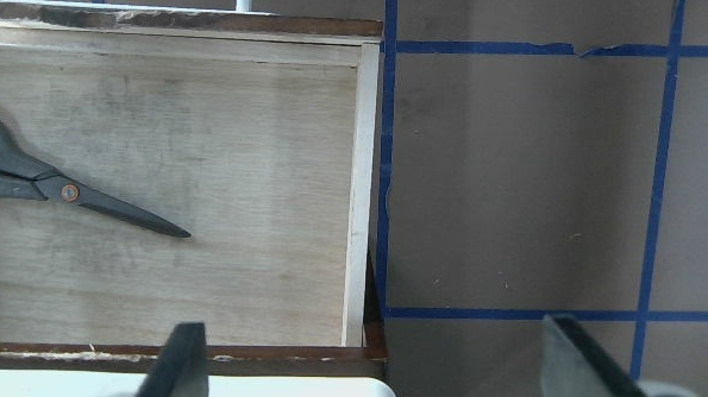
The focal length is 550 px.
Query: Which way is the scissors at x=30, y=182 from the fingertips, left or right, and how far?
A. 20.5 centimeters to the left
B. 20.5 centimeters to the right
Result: A
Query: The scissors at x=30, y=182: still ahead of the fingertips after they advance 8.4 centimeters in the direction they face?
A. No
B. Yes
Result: B
